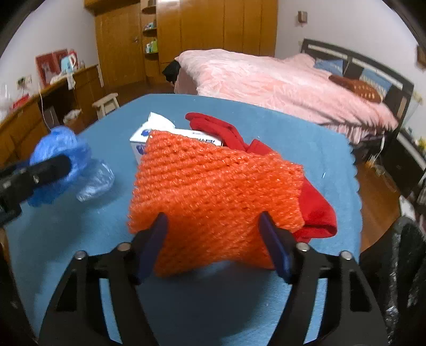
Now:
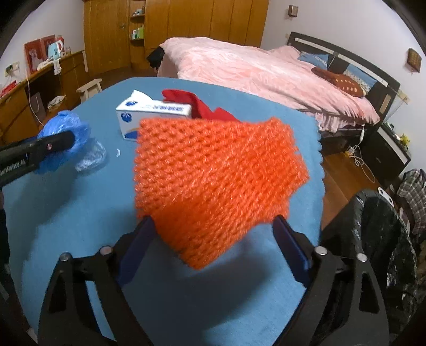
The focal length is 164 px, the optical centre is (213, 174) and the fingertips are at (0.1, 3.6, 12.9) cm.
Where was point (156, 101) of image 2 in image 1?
[181, 130]
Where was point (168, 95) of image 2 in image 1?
[194, 122]
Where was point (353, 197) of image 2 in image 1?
[390, 231]
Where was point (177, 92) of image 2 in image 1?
[205, 118]
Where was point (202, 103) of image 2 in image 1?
[234, 133]
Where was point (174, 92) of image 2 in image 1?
[201, 118]
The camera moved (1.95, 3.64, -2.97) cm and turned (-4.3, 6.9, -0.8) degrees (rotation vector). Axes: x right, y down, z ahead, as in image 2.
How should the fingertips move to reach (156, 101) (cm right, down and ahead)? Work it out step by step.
Same point in image 1: (181, 130)
Lens distortion: too large to triangulate
Depth ≈ 19.5 cm
Right of the camera ≈ -7.7 cm
Down from the camera ≈ -9.9 cm
Offset = (right, down, depth) - fingertips = (-7.7, -9.9, 19.5) - (0.1, 3.6, 12.9) = (-7.8, -13.5, 6.6) cm
Between the fingers? no
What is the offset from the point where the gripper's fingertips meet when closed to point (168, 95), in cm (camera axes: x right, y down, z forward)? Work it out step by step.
Same point in image 1: (194, 122)
Lens distortion: too large to triangulate
Depth ≈ 18.5 cm
Right of the camera ≈ -5.8 cm
Down from the camera ≈ -10.1 cm
Offset = (right, down, depth) - fingertips = (-5.8, -10.1, 18.5) - (0.1, 3.6, 12.9) = (-5.9, -13.7, 5.6) cm
Between the fingers? no
